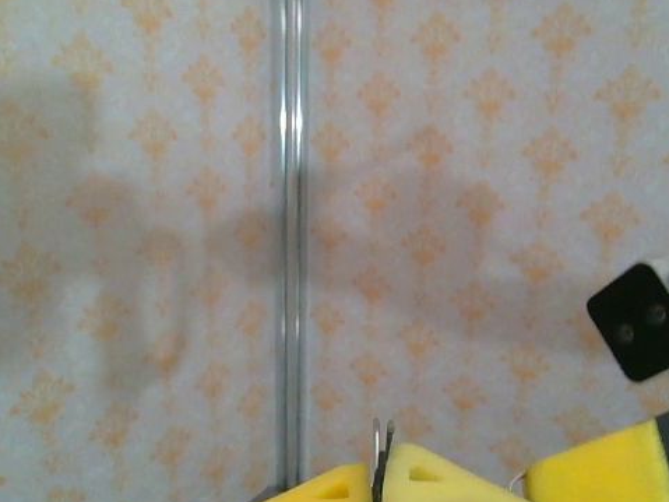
Q1. The spot at pixel (x=654, y=367) — depth?
A1. 20.8 cm

Q2. Using depth, how far is the spot at pixel (x=98, y=491) from the spot at pixel (x=394, y=249)?
A2. 43.9 cm

Q3. How far are the spot at pixel (x=226, y=422) and the spot at pixel (x=416, y=249) from each other?
A3. 35.1 cm

Q4. Depth reading at the spot at pixel (x=394, y=249)?
A4. 71.2 cm

Q5. which one is more distant the spot at pixel (x=113, y=231) or the spot at pixel (x=226, y=422)
A5. the spot at pixel (x=226, y=422)

Q6. the spot at pixel (x=98, y=491) further than 100 cm from cam
True or false?
A6. false

Q7. Distance of the spot at pixel (x=416, y=249) from the lens?
A7. 69.4 cm

